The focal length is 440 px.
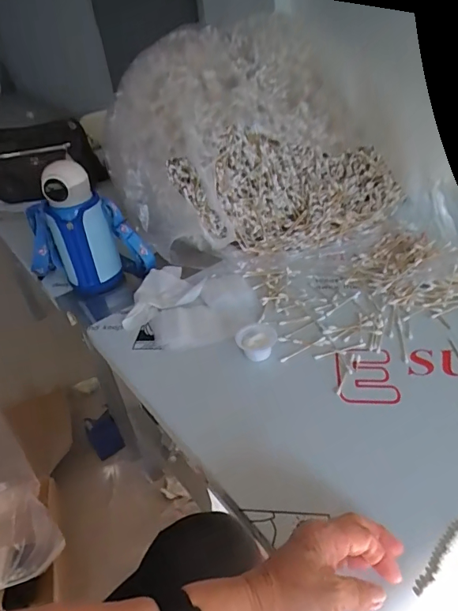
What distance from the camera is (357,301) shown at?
2.163ft

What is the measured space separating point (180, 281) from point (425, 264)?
0.384m

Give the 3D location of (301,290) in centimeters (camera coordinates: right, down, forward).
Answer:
(11.2, -2.4, 69.0)

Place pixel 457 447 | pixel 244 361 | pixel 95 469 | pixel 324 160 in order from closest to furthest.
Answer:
pixel 457 447
pixel 244 361
pixel 324 160
pixel 95 469

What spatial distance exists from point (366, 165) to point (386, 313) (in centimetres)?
34.0

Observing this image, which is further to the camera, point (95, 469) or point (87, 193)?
point (95, 469)

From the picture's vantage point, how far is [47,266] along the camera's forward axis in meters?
0.792

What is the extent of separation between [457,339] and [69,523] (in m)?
0.853

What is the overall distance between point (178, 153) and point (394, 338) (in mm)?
450

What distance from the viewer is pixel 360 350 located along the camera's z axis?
581mm

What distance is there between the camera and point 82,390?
1.197 meters

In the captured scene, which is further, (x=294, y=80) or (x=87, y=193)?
(x=294, y=80)

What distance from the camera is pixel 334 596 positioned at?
0.996 ft

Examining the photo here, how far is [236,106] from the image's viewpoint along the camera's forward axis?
741mm

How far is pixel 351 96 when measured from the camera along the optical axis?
0.811 meters

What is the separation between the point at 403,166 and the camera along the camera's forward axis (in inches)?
31.26

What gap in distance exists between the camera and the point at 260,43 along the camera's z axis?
76.7 centimetres

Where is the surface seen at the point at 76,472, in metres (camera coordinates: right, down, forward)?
(-0.344, 0.378, 1.005)

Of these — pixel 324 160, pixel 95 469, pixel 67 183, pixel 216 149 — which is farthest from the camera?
pixel 95 469

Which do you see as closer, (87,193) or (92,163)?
(87,193)

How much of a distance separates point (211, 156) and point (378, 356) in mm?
414

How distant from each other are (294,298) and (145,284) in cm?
24.2

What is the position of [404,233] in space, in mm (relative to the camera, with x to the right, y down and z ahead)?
(309, -127, 781)
